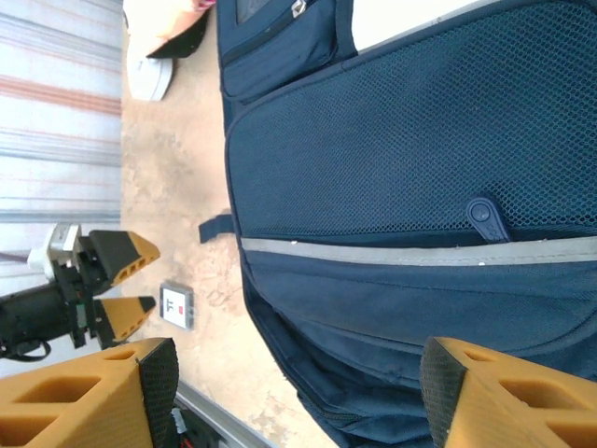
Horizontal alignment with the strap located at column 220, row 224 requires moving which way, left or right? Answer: Left, I think.
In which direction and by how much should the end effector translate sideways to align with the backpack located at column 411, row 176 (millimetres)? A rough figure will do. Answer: 56 mm to the right to line up with the backpack.
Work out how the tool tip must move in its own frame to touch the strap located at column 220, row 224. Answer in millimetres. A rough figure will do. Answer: The hand-frame displacement from the fingertips to the strap located at column 220, row 224 is 99 mm to the left, 125 mm down and 333 mm forward.
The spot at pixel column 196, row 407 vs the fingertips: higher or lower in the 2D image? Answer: In the 2D image, the spot at pixel column 196, row 407 appears lower than the fingertips.
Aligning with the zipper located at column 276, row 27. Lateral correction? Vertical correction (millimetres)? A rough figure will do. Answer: Jog 18 mm to the left and 85 mm up.
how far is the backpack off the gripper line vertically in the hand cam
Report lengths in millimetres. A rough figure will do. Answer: The backpack is 13 mm up.
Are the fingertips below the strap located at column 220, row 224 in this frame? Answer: Yes.
